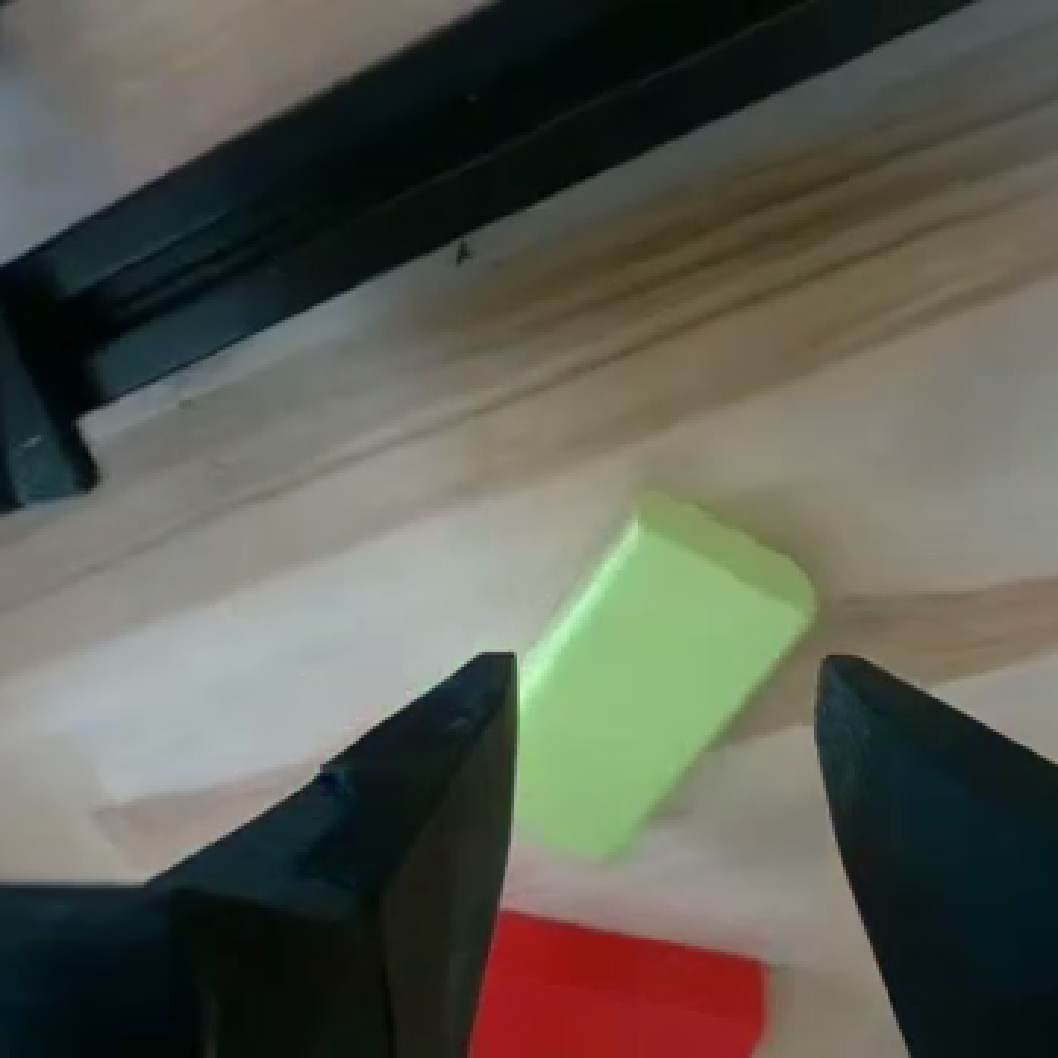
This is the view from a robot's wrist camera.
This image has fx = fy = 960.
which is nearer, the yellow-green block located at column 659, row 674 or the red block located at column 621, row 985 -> Pretty sure it's the yellow-green block.
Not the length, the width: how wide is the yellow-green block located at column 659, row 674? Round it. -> 3cm or so.
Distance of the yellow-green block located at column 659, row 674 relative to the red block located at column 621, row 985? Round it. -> It comes to 8cm.
